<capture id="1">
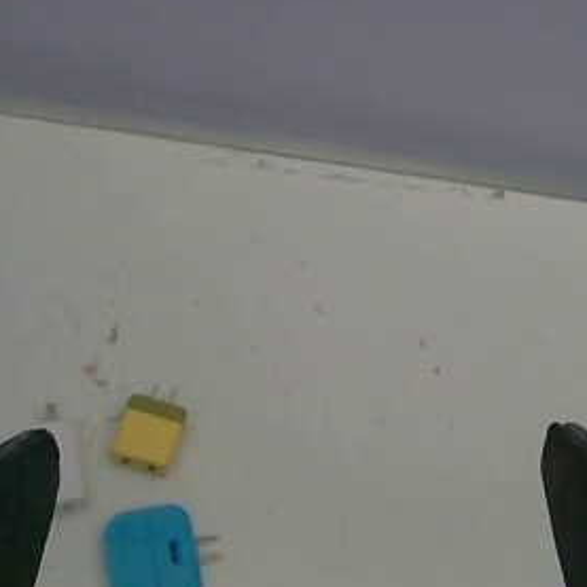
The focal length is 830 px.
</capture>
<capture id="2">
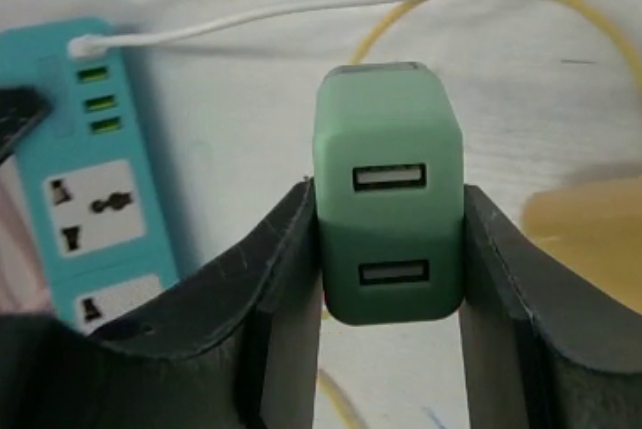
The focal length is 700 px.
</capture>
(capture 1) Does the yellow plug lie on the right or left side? left
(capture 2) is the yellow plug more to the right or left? right
